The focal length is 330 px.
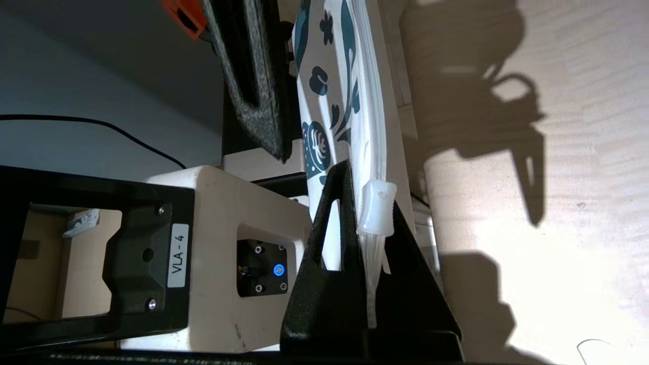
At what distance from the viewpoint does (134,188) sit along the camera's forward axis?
0.671 ft

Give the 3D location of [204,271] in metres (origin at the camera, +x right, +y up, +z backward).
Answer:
(-0.083, -0.061, -0.223)

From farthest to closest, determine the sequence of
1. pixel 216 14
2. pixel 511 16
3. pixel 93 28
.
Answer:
pixel 93 28, pixel 511 16, pixel 216 14

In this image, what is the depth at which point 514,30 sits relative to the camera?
0.305 metres

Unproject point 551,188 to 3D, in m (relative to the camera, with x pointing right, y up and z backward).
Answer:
(0.181, -0.005, -0.260)

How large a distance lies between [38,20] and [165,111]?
1.181 ft

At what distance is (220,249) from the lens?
0.801 ft

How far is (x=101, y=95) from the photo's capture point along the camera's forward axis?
88.0 centimetres

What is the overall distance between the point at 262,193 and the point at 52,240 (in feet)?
6.305

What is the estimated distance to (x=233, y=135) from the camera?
1.737 feet

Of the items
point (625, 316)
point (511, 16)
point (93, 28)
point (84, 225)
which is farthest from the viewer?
point (84, 225)

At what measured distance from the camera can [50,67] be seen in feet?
2.516

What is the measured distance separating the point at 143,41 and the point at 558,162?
0.857m

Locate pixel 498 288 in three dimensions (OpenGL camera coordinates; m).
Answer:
(0.137, -0.084, -0.257)

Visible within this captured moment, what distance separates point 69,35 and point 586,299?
0.972 m

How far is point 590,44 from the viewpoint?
0.906 ft

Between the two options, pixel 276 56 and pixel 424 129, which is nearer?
pixel 276 56

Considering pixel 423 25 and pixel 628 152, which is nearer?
pixel 628 152

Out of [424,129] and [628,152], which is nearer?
[628,152]

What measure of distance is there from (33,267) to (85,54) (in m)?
1.352

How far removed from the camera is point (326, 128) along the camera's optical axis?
12.6cm

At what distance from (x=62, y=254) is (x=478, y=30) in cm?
210.3

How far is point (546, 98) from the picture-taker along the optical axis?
0.279 m
